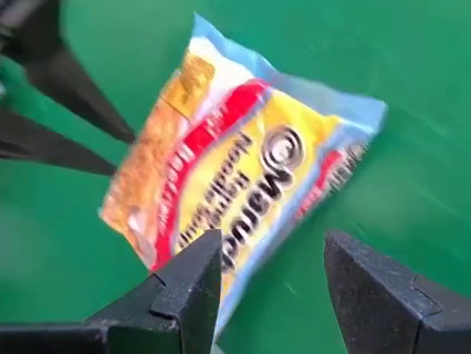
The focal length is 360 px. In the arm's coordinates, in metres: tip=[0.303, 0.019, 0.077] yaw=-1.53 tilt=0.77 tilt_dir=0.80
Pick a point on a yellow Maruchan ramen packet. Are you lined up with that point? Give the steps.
Yellow Maruchan ramen packet: at (255, 137)
Spot straight below the gripper: (362, 250)
Offset right in the image ≈ -0.038 m
Offset up in the image ≈ 0.054 m
Image right, in the arm's axes = (cos(yaw), sin(yaw)) = (cos(-1.53), sin(-1.53)) = (0.041, -0.999)
Image up, in the arm's axes = (-sin(yaw), cos(yaw)) = (0.999, 0.041)
Move = offset right × image right + offset up × image up = -0.038 × (0.041, -0.999) + 0.054 × (0.999, 0.041) = (0.052, 0.040) m
Goal = tip + move = (0.303, 0.019) + (0.052, 0.040) = (0.355, 0.059) m
Distance to move = √(0.052² + 0.040²) = 0.066 m
Lined up (within 0.02 m)? 0.066 ≥ 0.02, so no
